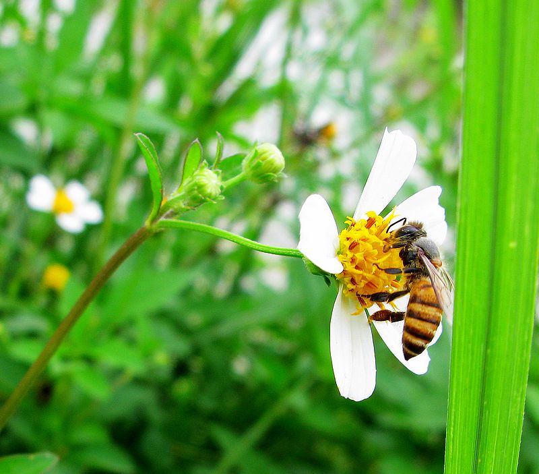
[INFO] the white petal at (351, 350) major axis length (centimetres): 1.0
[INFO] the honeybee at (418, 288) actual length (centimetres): 1.3
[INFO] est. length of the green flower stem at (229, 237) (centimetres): 1.2
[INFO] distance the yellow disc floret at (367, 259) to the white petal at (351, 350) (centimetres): 1.0
